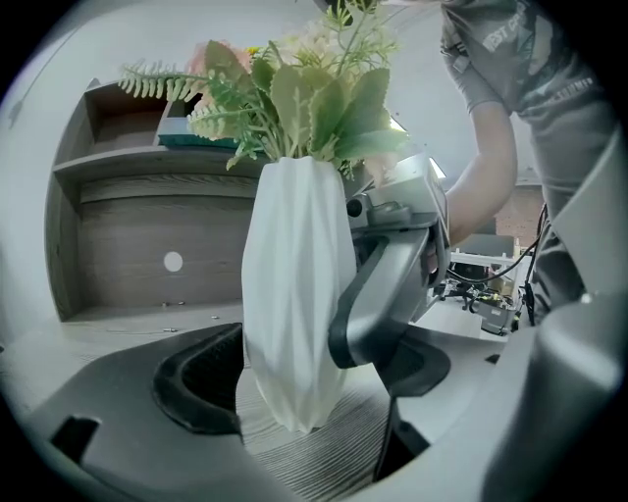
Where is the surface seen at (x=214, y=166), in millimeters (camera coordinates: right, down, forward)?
(-199, -169, 241)

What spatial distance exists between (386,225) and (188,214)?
0.378 meters

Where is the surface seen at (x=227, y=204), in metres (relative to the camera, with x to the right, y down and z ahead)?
(-0.203, -0.108, 0.311)

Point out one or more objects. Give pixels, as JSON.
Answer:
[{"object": "white twisted vase", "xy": [293, 293]}]

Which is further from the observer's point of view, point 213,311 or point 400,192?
point 213,311

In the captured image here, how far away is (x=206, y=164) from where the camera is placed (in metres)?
0.226

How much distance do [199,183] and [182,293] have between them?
255 mm

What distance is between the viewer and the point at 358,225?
0.137 metres

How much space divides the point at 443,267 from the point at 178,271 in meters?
0.450

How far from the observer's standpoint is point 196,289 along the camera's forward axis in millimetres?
289

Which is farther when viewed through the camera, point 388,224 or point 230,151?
point 230,151

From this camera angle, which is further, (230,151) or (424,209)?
(230,151)

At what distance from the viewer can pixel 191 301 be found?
28.4 centimetres

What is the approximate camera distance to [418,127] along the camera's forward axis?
150.8cm

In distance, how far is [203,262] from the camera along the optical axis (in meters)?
0.297

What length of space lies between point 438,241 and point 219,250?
38.8 centimetres

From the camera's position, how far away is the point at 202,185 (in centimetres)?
27.0

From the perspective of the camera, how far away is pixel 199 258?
0.956 feet
